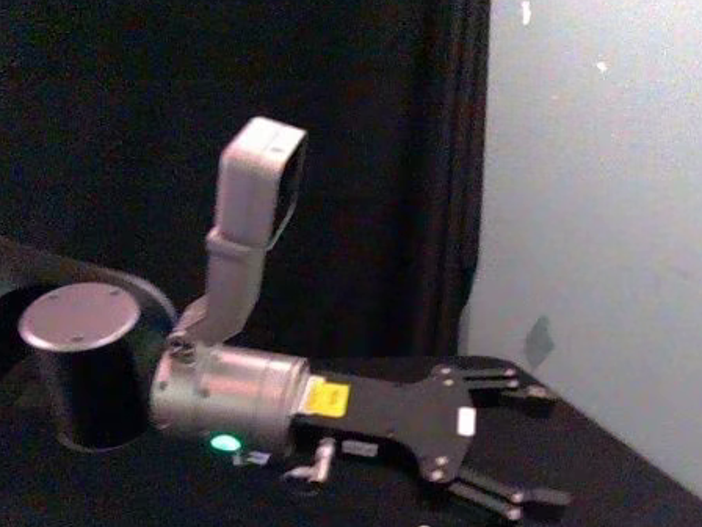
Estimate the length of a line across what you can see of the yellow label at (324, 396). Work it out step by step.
Actual size ≈ 2.3 cm
Endpoints: (307, 393), (347, 402)
Size in pixels = √((347 - 307)² + (402 - 393)²) = 41 px
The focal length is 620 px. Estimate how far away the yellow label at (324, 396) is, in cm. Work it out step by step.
Distance from the camera = focal length × actual size / size in pixels = 620 × 2.3 / 41 = 34.8 cm
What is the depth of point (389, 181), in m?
0.931
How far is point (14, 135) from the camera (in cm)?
71.6
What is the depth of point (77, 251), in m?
0.776
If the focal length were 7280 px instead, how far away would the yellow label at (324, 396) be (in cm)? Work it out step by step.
Distance from the camera = focal length × actual size / size in pixels = 7280 × 2.3 / 41 = 408.4 cm
